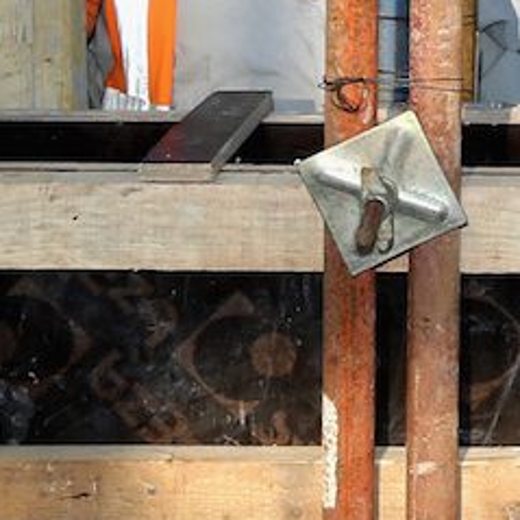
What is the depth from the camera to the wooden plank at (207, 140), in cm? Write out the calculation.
Edges: (152, 179), (269, 92)
True size across the line of sight ≈ 20.8 cm
Apparent size = √((269 - 152)² + (179 - 92)²) = 146 px
Focal length ≈ 2740 px
Depth = focal length × true size / apparent size = 2740 × 20.8 / 146 = 390.4 cm
